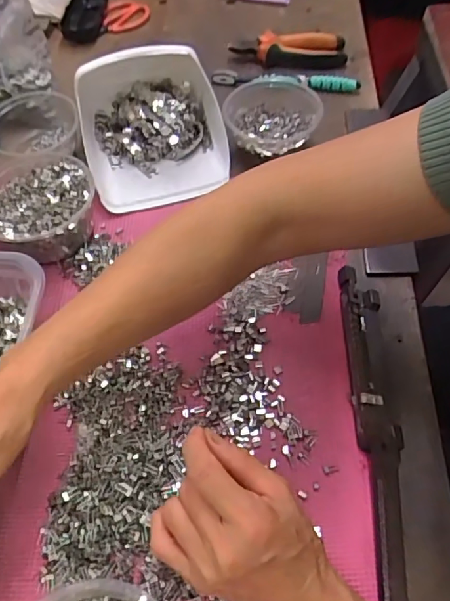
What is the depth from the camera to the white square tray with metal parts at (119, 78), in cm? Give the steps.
Edges: (135, 48), (169, 204)
Real span across the view ≈ 17.7 cm
Span in pixels = √((169 - 135)² + (204 - 48)²) = 160 px
Focal length ≈ 520 px
Depth = focal length × real span / span in pixels = 520 × 17.7 / 160 = 57.5 cm
